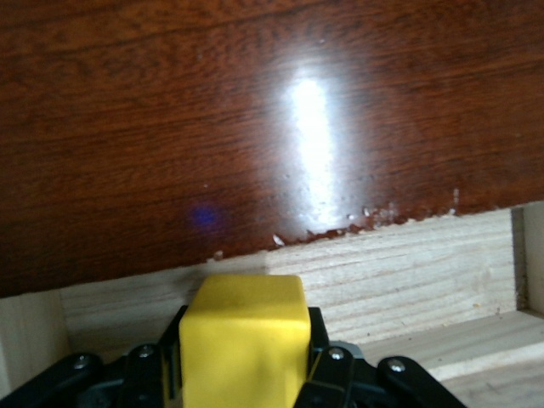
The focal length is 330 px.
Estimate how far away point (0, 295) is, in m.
0.105
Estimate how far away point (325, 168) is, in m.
0.116
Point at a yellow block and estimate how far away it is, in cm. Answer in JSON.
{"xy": [244, 326], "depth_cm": 12.4}
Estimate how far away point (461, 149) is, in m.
0.122
